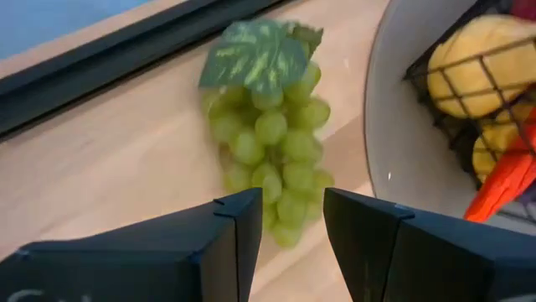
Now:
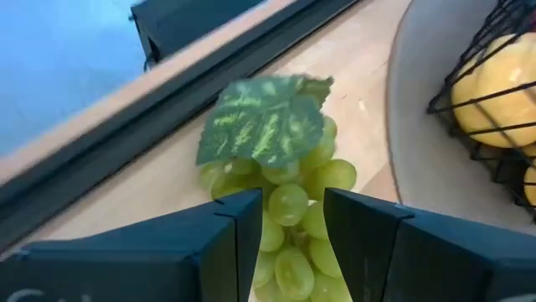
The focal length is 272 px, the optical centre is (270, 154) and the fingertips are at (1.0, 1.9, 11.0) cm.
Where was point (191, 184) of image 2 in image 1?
[189, 102]
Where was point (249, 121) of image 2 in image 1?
[245, 55]
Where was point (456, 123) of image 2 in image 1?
[426, 90]
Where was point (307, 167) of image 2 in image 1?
[289, 100]
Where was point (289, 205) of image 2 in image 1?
[271, 129]
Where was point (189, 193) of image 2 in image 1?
[187, 110]
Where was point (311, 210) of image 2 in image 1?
[288, 136]
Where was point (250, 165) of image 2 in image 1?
[242, 92]
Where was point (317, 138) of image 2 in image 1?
[299, 75]
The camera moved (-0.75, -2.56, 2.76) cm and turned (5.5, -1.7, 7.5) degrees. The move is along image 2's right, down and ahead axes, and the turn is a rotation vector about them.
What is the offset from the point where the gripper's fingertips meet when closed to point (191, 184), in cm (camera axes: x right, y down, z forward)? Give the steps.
Same point in image 1: (189, 102)
Lens distortion: small
With the camera's turn undone = (189, 102) rotated by (-5.5, 1.7, -7.5) degrees = (194, 139)
Disparity in y = 139 - 184 = -45 px
Pixels from centre = 139 - 154 = -15 px
Depth = (focal length * move down - pixels from centre * move ahead) / disparity = (272 * (-2.56) - (-15) * 2.76) / (-45) = (-696.32 - (-41.4)) / (-45) = -654.92 / (-45) = 14.6 cm
Right of the camera = (x - centre x) * depth / focal length = (191 - 270) * 14.6 / 272 = -4.2 cm
Down from the camera = (y - centre y) * depth / focal length = (184 - 154) * 14.6 / 272 = 1.6 cm
Offset = (right, down, depth) - fingertips = (-4.2, 1.6, 14.6) - (1.0, 1.9, 11.0) = (-5.2, -0.3, 3.6) cm
Would the fingertips close on that exact spot? no
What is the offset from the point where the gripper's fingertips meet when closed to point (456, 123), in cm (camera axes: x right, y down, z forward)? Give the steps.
Same point in image 1: (426, 90)
Lens distortion: small
With the camera's turn undone = (426, 90) rotated by (-5.5, 1.7, -7.5) degrees = (425, 96)
Disparity in x = 425 - 456 = -31 px
Pixels from centre = 425 - 270 = 155 px
Depth = (focal length * move right - pixels from centre * move ahead) / disparity = (272 * (-0.75) - 155 * 2.76) / (-31) = (-204 - 427.8) / (-31) = -631.8 / (-31) = 20.4 cm
Right of the camera ~ 14.1 cm
Down from the camera ~ -2.3 cm
Offset = (right, down, depth) - fingertips = (14.1, -2.3, 20.4) - (1.0, 1.9, 11.0) = (13.1, -4.2, 9.4) cm
Would the fingertips close on that exact spot? no
